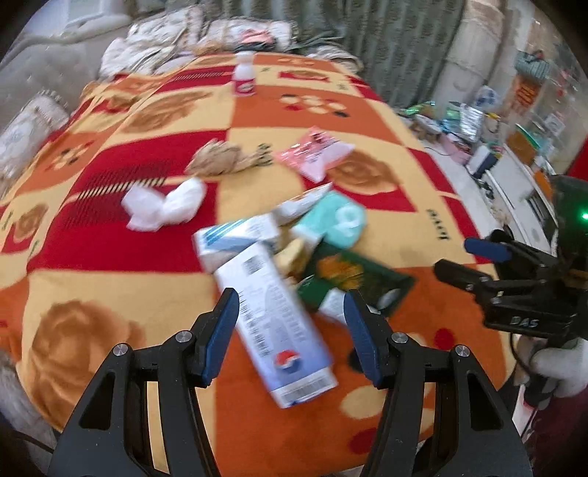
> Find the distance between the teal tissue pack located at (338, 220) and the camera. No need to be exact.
Maybe 22 cm.
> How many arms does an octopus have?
An octopus has eight arms.
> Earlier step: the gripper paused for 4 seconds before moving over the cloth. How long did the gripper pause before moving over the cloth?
It paused for 4 seconds.
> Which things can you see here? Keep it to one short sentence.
I can see a blue and white carton, a teal packet, a dark green packet, a pink wrapper, crumpled white tissue, a small white bottle and robot grippers.
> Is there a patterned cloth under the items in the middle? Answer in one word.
Yes
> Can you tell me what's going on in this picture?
Black gripper jaws with blue pads reach toward a pile of packets, boxes and crumpled tissue on a patterned cloth, with another robot gripper at the right.
